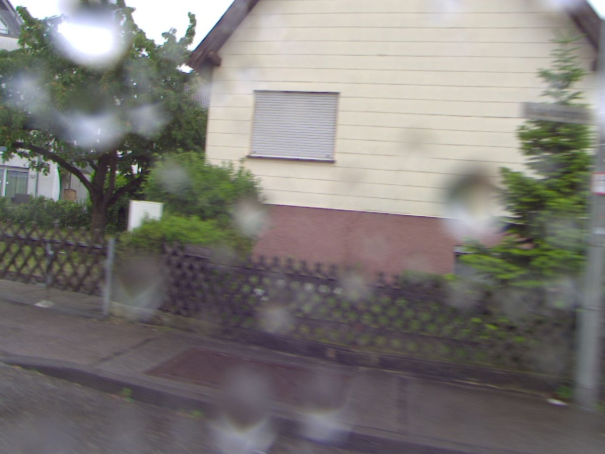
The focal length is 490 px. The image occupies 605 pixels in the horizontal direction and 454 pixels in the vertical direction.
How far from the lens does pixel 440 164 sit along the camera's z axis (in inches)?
355

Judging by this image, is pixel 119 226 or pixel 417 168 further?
pixel 119 226

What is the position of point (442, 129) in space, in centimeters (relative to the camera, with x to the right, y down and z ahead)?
(254, -170, 902)

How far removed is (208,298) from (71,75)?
8.58 metres

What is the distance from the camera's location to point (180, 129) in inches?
543

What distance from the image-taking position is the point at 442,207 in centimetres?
903

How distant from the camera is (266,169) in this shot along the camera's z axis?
9757 mm

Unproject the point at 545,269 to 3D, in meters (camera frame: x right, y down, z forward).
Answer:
(2.64, 0.44, 5.38)

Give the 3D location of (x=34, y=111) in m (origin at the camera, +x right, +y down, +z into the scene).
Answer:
(-5.49, -2.28, 10.06)

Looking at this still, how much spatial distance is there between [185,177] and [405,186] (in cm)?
415

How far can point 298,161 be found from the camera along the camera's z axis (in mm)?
9581

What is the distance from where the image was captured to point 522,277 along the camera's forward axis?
18.9ft

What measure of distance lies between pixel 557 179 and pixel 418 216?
3216 mm

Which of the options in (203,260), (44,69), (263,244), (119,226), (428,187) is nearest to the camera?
(203,260)

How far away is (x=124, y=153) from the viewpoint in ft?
42.6

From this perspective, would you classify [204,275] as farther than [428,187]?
No

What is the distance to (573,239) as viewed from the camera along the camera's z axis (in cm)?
522

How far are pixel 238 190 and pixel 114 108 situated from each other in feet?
17.0

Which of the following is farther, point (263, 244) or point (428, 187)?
point (263, 244)

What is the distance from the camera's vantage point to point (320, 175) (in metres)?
9.51

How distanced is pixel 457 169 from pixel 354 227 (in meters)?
2.12

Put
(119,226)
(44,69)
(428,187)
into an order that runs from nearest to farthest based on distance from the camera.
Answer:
1. (428,187)
2. (44,69)
3. (119,226)

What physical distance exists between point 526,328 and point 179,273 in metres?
3.74
